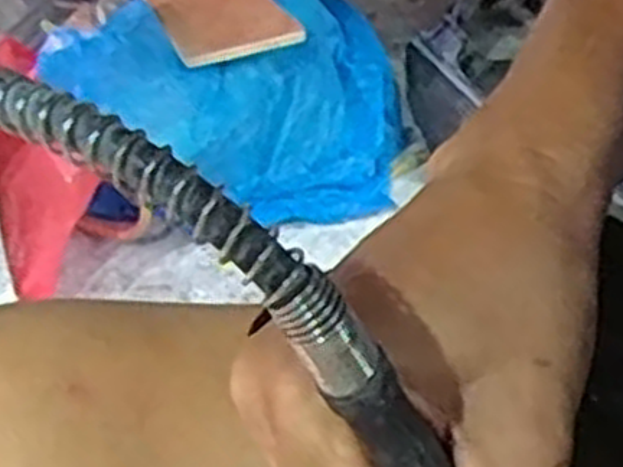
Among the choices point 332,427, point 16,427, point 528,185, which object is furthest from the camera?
point 16,427

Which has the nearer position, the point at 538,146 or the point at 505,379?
the point at 505,379

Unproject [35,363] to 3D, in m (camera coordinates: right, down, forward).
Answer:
(-0.079, 0.037, 0.303)

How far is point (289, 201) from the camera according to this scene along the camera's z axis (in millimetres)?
1015

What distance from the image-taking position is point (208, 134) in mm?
975

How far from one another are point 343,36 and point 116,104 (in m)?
0.297

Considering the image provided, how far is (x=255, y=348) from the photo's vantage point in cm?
23.9

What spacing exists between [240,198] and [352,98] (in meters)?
0.171

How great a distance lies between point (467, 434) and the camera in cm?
22.6

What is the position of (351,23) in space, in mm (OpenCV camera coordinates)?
(42, -225, 1149)

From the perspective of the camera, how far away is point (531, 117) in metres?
0.278

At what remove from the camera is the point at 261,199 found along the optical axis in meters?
1.006

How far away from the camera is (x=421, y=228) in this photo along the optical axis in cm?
25.5

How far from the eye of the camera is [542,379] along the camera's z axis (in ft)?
0.752

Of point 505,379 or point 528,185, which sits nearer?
point 505,379

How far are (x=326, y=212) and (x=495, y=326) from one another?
804 mm

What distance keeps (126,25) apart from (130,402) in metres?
0.725

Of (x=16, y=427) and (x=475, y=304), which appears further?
(x=16, y=427)

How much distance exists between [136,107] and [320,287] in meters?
0.759

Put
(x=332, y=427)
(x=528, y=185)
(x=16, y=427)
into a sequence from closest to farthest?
1. (x=332, y=427)
2. (x=528, y=185)
3. (x=16, y=427)

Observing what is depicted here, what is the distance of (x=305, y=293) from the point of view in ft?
0.620

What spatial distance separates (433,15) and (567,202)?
44.15 inches

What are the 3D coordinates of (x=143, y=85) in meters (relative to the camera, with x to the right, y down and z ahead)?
(-0.147, -0.129, 0.930)
